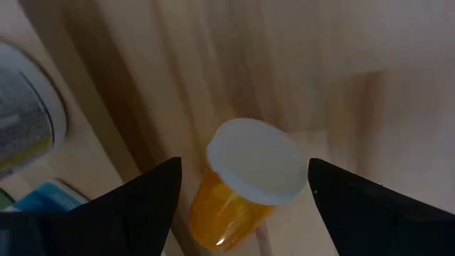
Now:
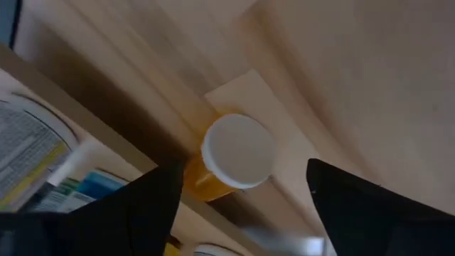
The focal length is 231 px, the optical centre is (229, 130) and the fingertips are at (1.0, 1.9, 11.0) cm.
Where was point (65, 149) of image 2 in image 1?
[46, 146]
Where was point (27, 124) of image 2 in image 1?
[18, 94]
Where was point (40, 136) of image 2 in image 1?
[28, 118]
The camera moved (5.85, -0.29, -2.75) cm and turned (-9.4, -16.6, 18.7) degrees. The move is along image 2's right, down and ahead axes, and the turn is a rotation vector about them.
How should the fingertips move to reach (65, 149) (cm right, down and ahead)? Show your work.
In image 1: (46, 146)
Lens distortion: small
Without the rotation = (46, 146) rotated by (9.4, 16.6, -18.7) degrees = (144, 148)
Shift in x = 144 - 65 = 79 px
Pixels from centre = 144 - 229 = -85 px
Depth = (focal length * move right - pixels from centre * move ahead) / shift = (231 * 5.85 - (-85) * (-2.75)) / 79 = (1351.35 - 233.75) / 79 = 1117.6 / 79 = 14.1 cm
Right of the camera = (x - centre x) * depth / focal length = (65 - 229) * 14.1 / 231 = -10.0 cm
Down from the camera = (y - centre y) * depth / focal length = (149 - 130) * 14.1 / 231 = 1.2 cm
Offset = (right, down, depth) - fingertips = (-10.0, 1.2, 14.1) - (1.0, 1.9, 11.0) = (-11.0, -0.7, 3.1) cm
Between the fingers? no
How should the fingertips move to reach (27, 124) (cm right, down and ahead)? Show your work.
In image 1: (18, 94)
Lens distortion: small
Without the rotation = (18, 94) rotated by (9.4, 16.6, -18.7) degrees = (109, 114)
Shift in x = 109 - 27 = 82 px
Pixels from centre = 109 - 229 = -120 px
Depth = (focal length * move right - pixels from centre * move ahead) / shift = (231 * 5.85 - (-120) * (-2.75)) / 82 = (1351.35 - 330) / 82 = 1021.35 / 82 = 12.5 cm
Right of the camera ~ -11.1 cm
Down from the camera ~ -0.4 cm
Offset = (right, down, depth) - fingertips = (-11.1, -0.4, 12.5) - (1.0, 1.9, 11.0) = (-12.1, -2.3, 1.5) cm
Between the fingers? no
